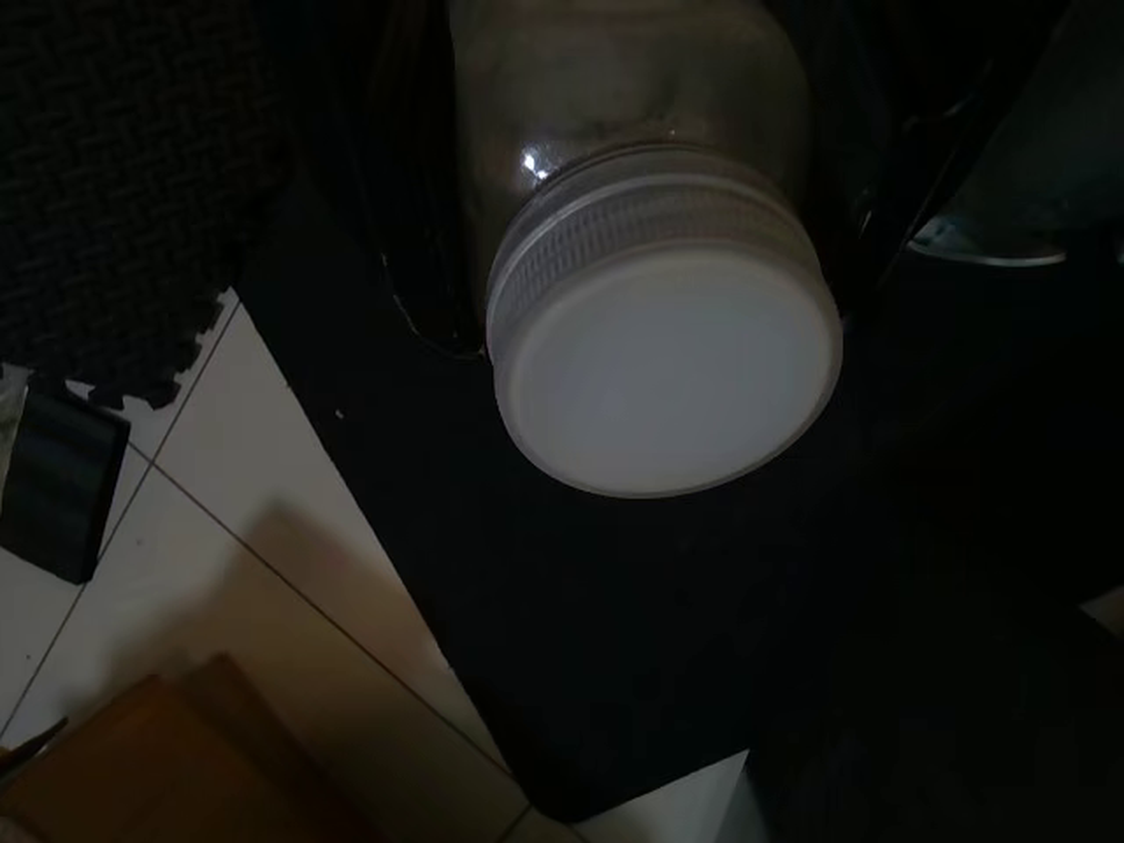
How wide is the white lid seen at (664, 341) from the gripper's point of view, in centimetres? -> 3.1 centimetres.
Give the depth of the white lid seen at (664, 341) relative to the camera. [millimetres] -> 64 millimetres.
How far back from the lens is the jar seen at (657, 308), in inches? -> 2.4 inches.
